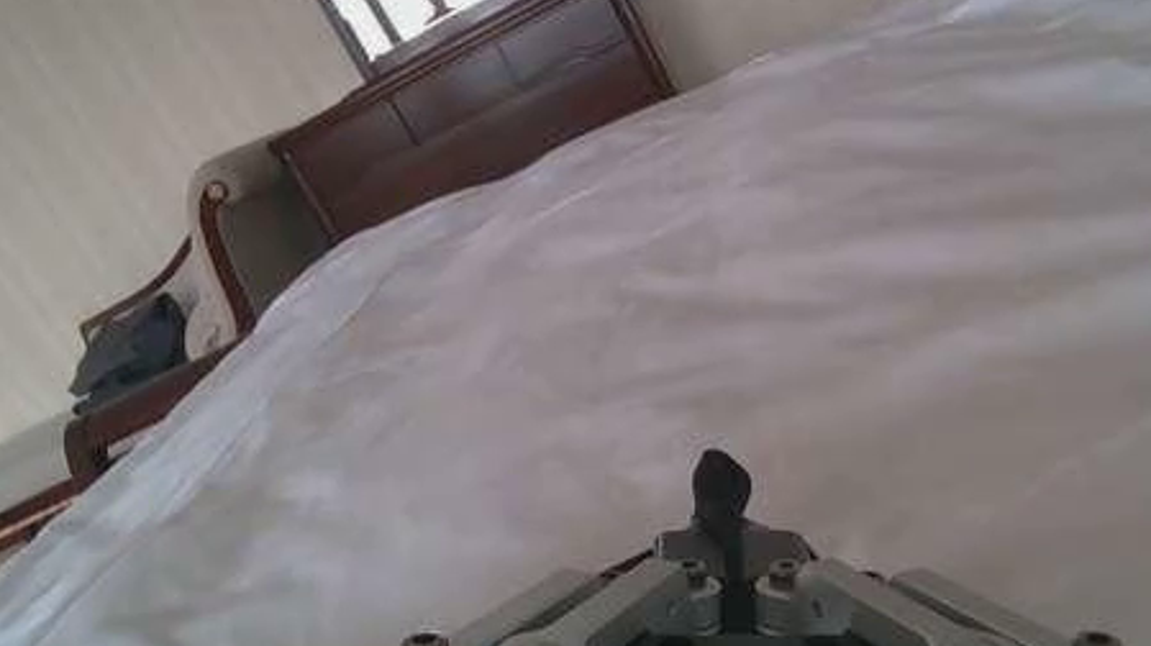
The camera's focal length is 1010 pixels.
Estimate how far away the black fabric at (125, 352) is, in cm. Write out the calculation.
True span ≈ 40.1 cm
Endpoints: (72, 381), (183, 322)
Span in pixels = √((183 − 72)² + (381 − 322)²) = 126 px
Depth = focal length × true span ÷ span in pixels = 1010 × 40.1 ÷ 126 = 321.4 cm
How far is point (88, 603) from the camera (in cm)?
53.7
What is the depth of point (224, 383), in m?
1.088
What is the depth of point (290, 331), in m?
1.110
